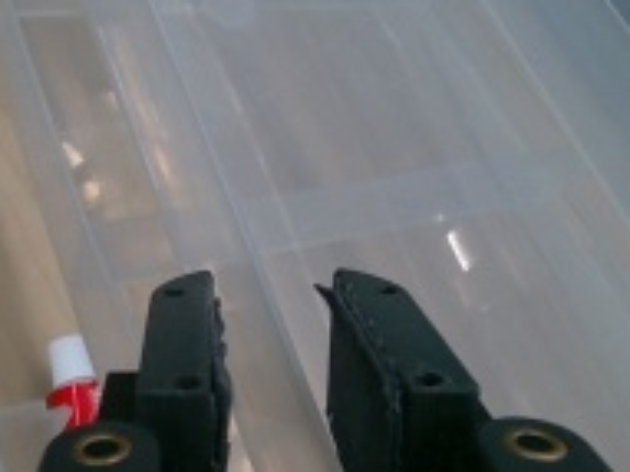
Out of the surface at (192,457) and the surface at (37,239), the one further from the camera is the surface at (37,239).
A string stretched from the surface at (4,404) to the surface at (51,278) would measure 5.3 cm.
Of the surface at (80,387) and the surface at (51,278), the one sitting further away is the surface at (51,278).
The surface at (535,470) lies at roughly 6.6 cm from the camera.
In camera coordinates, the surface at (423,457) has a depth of 7.6 cm.
